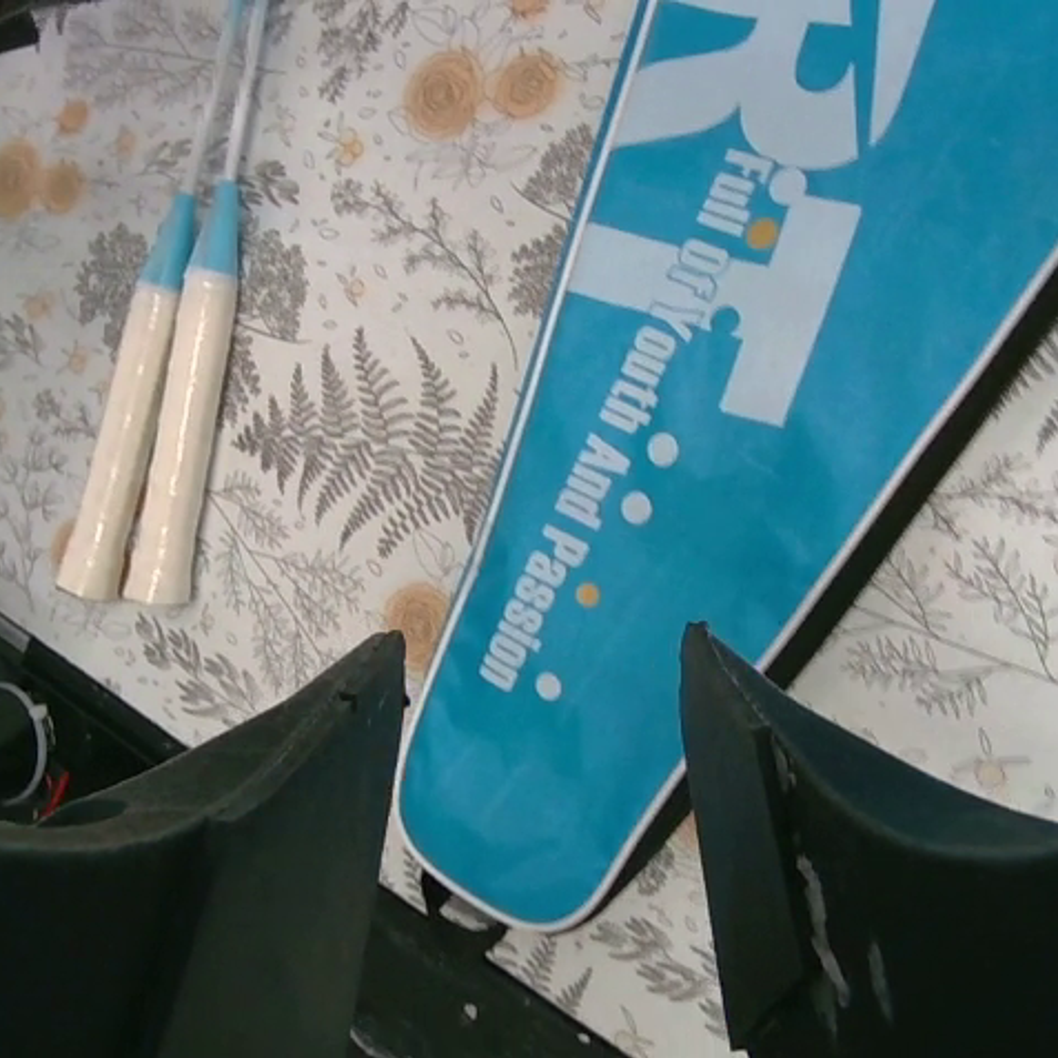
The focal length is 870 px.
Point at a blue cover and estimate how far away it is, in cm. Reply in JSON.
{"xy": [810, 245], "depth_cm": 31.1}
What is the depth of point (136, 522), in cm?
44.3
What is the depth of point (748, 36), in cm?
32.2
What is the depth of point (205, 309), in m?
0.41
